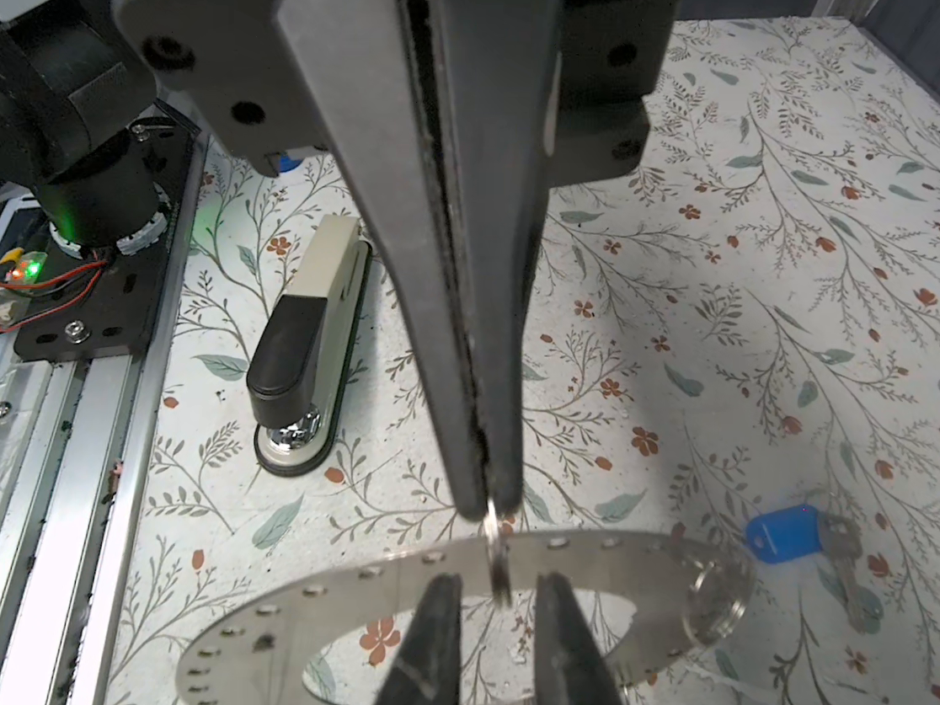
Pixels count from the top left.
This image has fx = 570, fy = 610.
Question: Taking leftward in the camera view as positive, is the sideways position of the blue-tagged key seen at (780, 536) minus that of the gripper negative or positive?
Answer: negative

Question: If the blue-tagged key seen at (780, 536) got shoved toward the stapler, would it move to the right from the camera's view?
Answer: no

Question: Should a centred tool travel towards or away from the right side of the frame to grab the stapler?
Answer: away from

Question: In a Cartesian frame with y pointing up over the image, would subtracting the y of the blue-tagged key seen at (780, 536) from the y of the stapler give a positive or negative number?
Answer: positive

